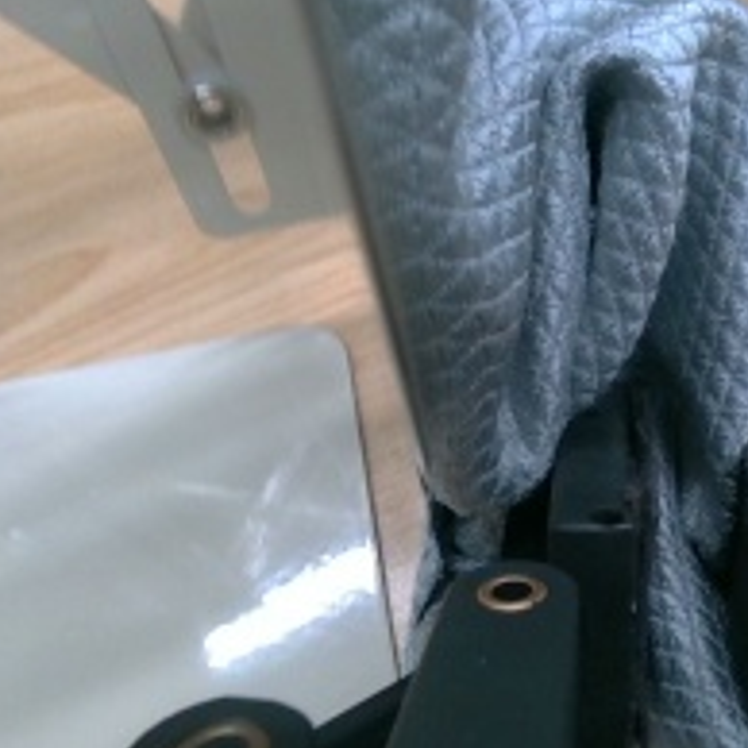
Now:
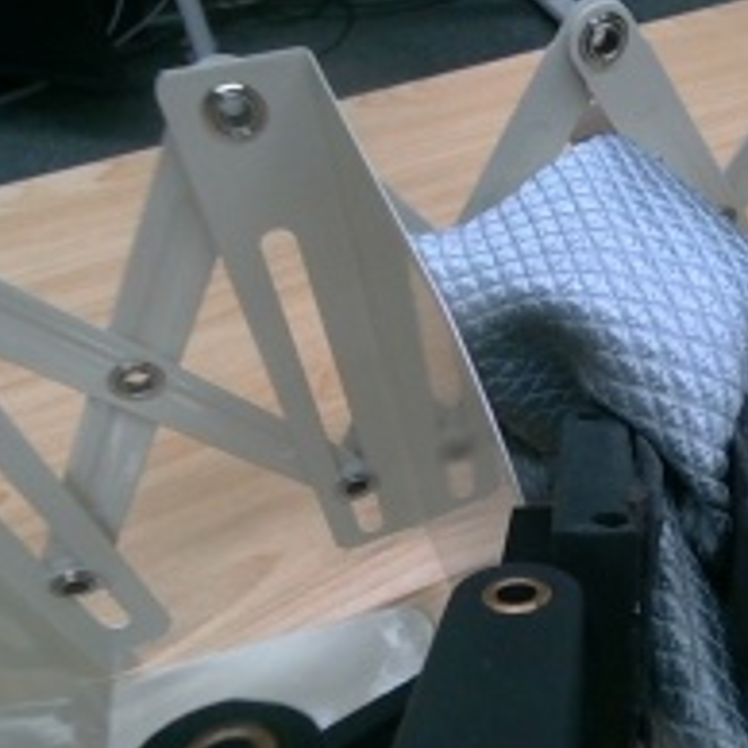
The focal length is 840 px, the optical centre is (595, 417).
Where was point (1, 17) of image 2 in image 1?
out of view
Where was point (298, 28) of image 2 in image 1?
out of view
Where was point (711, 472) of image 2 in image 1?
moved
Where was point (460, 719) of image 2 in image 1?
on the gripper
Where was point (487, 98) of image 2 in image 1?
out of view
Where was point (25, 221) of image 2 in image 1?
out of view
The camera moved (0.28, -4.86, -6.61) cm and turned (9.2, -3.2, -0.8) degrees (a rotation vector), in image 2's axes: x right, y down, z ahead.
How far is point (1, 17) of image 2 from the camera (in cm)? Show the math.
Same point in image 1: out of view, so can't triangulate
Depth ≈ 133.4 cm
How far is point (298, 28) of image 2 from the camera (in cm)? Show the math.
Same point in image 1: out of view, so can't triangulate
Depth ≈ 173.0 cm
